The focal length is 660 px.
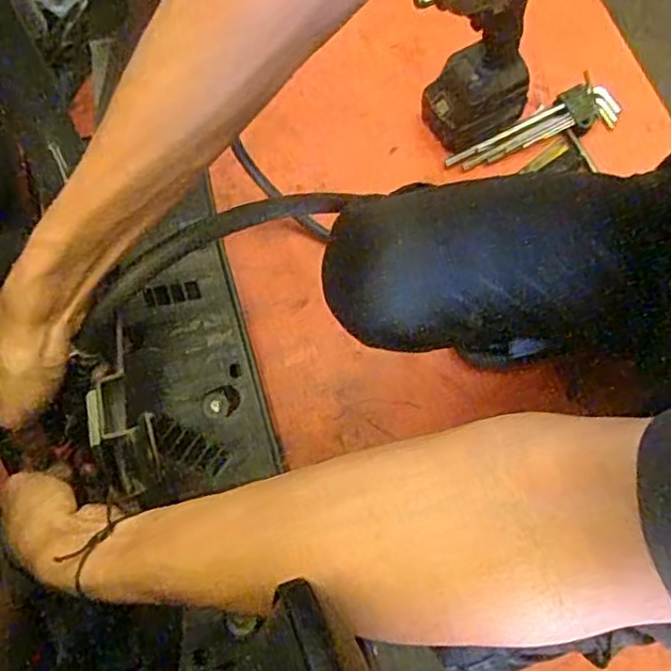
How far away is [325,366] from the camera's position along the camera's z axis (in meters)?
0.746

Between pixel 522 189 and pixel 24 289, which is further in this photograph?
pixel 522 189

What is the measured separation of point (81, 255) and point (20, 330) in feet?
0.167

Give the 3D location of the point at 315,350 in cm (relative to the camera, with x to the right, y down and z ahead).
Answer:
(-2.3, 1.7, 75.1)

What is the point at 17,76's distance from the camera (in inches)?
21.89

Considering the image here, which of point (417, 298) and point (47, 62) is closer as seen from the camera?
point (417, 298)

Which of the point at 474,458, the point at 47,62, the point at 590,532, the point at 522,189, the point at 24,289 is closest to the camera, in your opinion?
the point at 590,532

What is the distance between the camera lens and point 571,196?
0.413m

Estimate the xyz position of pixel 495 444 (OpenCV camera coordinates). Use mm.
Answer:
(52, 36, 216)

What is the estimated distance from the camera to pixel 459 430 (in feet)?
0.770

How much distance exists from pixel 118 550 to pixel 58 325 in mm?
123

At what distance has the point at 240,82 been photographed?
0.938ft

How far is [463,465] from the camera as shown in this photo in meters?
0.218

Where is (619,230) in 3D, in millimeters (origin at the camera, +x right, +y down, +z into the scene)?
(173, -64, 404)

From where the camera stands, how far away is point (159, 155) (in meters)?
0.299

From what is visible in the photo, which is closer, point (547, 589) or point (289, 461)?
point (547, 589)

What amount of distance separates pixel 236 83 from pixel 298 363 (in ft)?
1.574

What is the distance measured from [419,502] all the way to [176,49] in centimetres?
20.6

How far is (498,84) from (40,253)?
61.8cm

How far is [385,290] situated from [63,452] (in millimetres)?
232

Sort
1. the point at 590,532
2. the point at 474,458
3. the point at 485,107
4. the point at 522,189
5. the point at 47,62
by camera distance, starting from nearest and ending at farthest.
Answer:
the point at 590,532 → the point at 474,458 → the point at 522,189 → the point at 47,62 → the point at 485,107

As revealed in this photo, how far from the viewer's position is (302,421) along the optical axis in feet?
2.346

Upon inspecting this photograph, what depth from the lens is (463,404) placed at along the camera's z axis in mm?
724
